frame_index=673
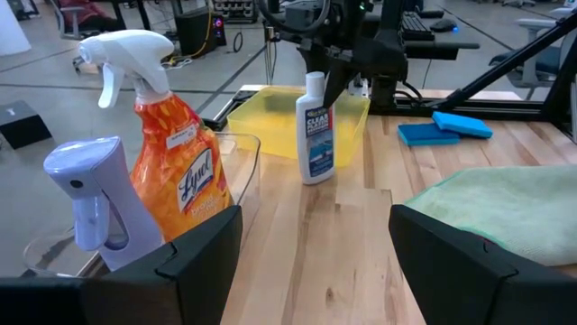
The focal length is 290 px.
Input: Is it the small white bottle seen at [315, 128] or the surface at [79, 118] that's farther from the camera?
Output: The surface at [79, 118], by depth.
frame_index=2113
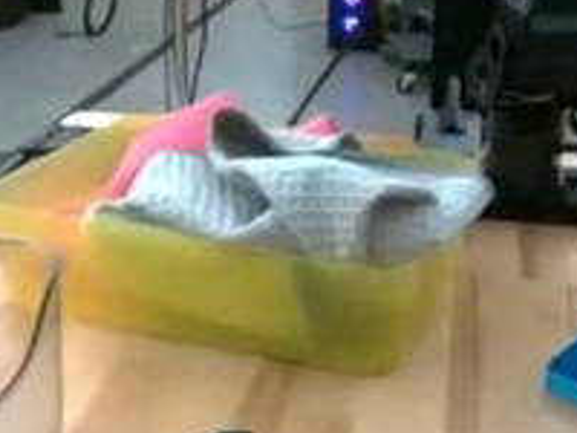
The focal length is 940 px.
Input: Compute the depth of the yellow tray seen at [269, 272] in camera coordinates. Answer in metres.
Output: Around 0.5 meters.
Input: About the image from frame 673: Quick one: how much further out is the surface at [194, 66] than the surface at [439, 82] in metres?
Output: 1.1 meters.
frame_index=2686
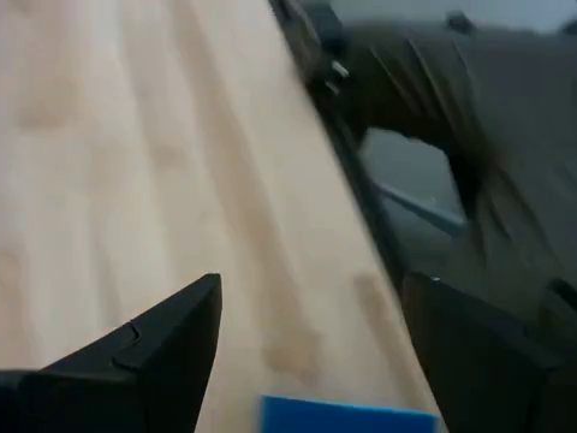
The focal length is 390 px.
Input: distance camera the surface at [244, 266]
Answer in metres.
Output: The camera is 0.3 meters from the surface at [244, 266].
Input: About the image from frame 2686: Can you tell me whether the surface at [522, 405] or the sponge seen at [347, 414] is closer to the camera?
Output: The nearer one is the surface at [522, 405].
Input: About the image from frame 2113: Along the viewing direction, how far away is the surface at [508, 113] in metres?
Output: Looks like 0.7 meters.
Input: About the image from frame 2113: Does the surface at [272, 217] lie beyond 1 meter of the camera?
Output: No.
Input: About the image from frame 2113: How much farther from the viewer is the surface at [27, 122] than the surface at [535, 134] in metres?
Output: About 3.0 meters further away.
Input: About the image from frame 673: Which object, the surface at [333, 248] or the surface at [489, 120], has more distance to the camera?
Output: The surface at [489, 120] sits farther back.
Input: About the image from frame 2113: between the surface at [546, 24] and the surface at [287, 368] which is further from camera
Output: The surface at [546, 24] is deeper.
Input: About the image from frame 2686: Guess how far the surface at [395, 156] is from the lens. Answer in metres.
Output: Roughly 1.3 meters from the viewpoint.
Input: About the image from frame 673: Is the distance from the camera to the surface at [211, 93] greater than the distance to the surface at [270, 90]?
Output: Yes.
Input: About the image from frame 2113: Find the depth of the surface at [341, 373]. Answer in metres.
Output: That's 0.5 meters.
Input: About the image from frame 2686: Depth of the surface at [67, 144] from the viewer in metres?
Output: The surface at [67, 144] sits about 0.3 meters away.
